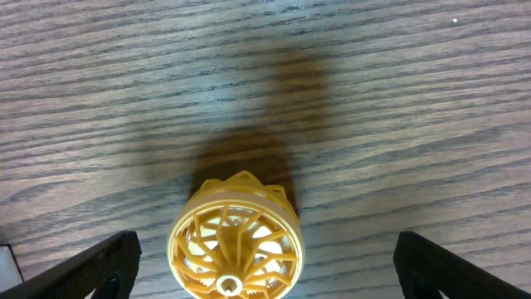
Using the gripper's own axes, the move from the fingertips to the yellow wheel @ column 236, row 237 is 0.9 cm left, 0.5 cm up and 0.0 cm back.
